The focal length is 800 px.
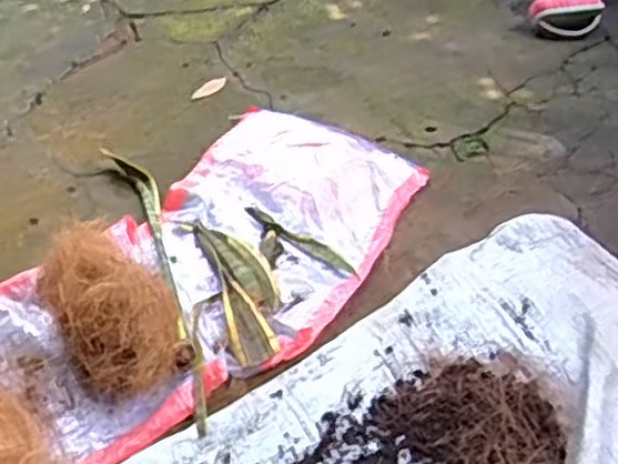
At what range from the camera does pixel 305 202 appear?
105.7 centimetres

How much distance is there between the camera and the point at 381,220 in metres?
1.042

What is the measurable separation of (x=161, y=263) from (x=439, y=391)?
0.383 metres

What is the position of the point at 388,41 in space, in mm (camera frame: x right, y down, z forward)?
(147, -350, 1464)

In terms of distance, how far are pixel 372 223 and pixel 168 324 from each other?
0.313 meters

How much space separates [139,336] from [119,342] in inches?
0.81

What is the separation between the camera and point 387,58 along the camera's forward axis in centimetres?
139.8

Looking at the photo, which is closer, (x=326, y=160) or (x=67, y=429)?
(x=67, y=429)

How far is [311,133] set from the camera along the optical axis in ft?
3.827

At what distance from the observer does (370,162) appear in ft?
3.690

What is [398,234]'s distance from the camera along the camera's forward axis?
1030 millimetres

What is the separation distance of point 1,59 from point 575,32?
1042 millimetres

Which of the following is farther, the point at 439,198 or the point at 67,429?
the point at 439,198

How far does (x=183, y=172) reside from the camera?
1.126 meters

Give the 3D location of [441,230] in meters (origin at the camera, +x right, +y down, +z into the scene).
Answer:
(0.174, -0.002, 1.044)

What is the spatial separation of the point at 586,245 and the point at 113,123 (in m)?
0.737

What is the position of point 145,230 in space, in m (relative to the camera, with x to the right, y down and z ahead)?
(-0.211, -0.002, 1.039)

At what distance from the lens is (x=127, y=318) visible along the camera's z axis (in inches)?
31.87

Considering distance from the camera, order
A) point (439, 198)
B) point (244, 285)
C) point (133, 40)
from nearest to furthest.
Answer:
point (244, 285) → point (439, 198) → point (133, 40)

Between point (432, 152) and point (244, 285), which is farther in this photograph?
point (432, 152)

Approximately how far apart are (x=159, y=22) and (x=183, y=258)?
0.681 meters

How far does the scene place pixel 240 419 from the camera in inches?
31.92

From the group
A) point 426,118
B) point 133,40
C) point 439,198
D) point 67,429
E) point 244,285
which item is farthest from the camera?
point 133,40
